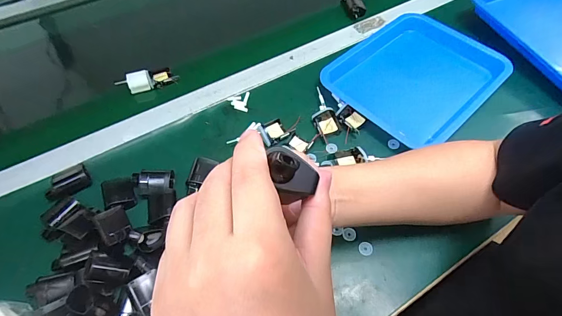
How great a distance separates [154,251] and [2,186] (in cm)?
25.5

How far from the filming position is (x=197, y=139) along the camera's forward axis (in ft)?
1.635

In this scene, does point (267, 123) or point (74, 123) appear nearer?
point (267, 123)

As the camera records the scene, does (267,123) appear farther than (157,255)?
Yes

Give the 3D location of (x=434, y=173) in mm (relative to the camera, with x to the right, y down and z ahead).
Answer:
(170, 17, 353)

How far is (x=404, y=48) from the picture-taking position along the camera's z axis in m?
0.609

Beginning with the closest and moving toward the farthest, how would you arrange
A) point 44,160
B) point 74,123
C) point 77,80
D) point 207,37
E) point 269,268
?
point 269,268
point 44,160
point 74,123
point 77,80
point 207,37

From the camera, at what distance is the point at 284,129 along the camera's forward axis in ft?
1.669

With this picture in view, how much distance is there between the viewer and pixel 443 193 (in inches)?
14.15

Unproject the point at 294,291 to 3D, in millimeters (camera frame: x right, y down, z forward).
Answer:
(6, 56, 135)

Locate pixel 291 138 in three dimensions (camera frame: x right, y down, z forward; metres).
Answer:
(0.016, -0.030, 0.494)

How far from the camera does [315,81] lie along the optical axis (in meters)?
0.546

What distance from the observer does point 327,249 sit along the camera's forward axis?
17.3 cm

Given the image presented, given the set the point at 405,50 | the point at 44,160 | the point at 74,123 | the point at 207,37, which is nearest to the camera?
the point at 44,160

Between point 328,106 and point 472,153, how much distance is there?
218 mm

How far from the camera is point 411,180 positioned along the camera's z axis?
0.347 metres

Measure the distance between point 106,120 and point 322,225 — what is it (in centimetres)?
98.3

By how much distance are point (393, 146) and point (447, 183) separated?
141 millimetres

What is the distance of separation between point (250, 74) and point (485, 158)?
0.389m

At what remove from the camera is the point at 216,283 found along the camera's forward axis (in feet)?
0.426

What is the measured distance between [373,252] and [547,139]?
0.219m

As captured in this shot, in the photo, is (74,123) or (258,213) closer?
(258,213)

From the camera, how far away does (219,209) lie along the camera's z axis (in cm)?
15.2
